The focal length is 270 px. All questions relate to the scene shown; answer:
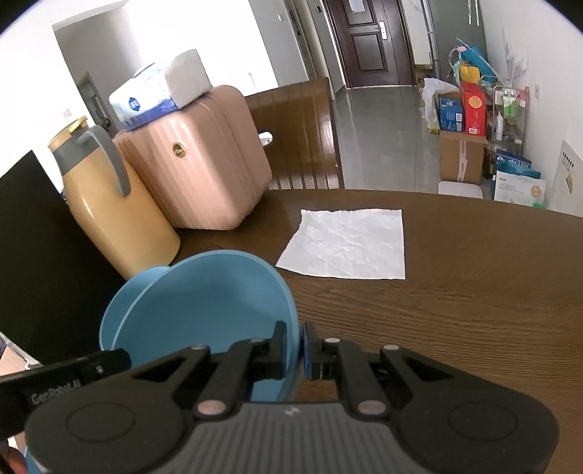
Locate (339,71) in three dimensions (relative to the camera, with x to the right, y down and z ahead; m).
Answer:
(0.786, -2.813, 3.939)

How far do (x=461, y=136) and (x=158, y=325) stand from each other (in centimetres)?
178.7

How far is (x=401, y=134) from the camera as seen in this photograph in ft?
7.982

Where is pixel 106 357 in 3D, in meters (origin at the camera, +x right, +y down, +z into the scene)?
(-0.127, 0.078, 0.140)

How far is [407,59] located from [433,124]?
2585 millimetres

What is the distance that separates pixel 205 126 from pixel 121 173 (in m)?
0.144

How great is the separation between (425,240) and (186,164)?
367mm

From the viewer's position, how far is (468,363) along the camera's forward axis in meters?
0.213

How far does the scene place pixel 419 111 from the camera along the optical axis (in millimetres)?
2811

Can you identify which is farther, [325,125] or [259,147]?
[325,125]

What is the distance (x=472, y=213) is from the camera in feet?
1.182

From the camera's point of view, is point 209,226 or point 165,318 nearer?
point 165,318

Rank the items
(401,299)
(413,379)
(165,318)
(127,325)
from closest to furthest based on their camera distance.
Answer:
(413,379), (127,325), (165,318), (401,299)

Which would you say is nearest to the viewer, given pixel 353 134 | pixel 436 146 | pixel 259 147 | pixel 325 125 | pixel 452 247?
pixel 452 247

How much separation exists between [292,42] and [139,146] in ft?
10.022

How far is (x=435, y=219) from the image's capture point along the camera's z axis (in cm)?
37.3

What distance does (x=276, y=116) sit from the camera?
2.004 feet

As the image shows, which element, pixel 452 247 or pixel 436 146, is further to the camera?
pixel 436 146

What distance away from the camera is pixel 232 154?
41.1cm

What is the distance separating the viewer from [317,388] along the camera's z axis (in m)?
0.244

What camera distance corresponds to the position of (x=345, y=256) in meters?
0.370

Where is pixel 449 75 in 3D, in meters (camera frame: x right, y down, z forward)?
(1.408, -1.503, 1.840)

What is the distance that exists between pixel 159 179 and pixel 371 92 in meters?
4.244
